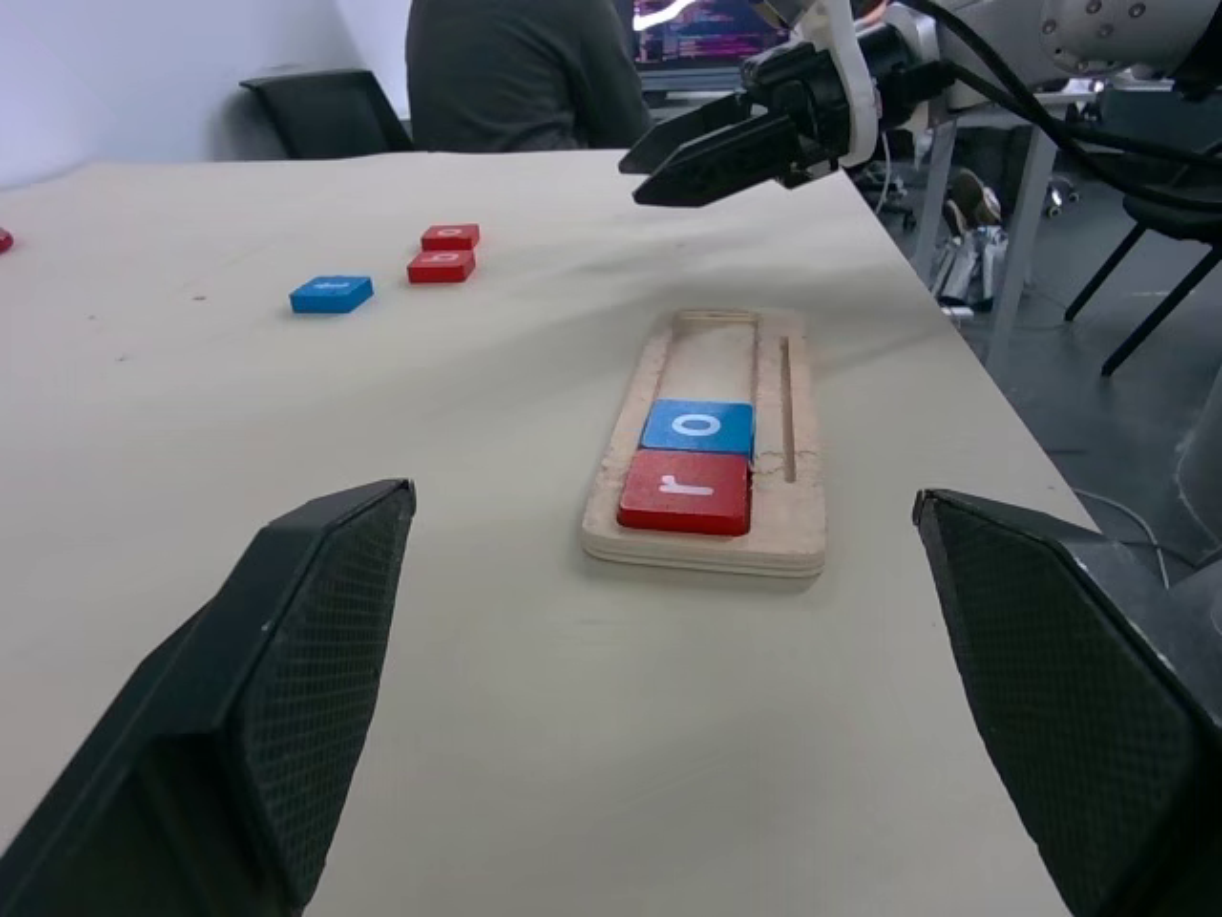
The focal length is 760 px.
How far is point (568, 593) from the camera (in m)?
0.184
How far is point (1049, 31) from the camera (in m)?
0.292
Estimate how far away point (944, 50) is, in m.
0.309
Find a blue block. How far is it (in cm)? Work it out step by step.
Location: (680, 425)
Edge pixels: (647, 422), (753, 430)
Span in the image = √((753 - 647)² + (430 - 422)²) = 106 px
True span ≈ 3.0 cm
Distance from the camera = focal length × true span / span in the image = 760 × 3.0 / 106 = 21.5 cm
